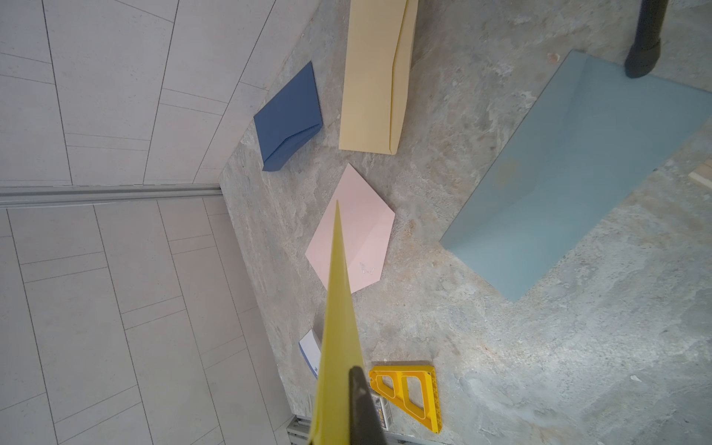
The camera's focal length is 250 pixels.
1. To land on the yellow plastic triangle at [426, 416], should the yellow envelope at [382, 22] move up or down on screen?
down
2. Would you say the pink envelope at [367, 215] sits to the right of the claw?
Yep.
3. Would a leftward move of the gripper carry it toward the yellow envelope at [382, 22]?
Nope.
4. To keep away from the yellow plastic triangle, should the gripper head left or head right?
left
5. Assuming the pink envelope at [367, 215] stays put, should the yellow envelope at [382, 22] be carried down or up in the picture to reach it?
down
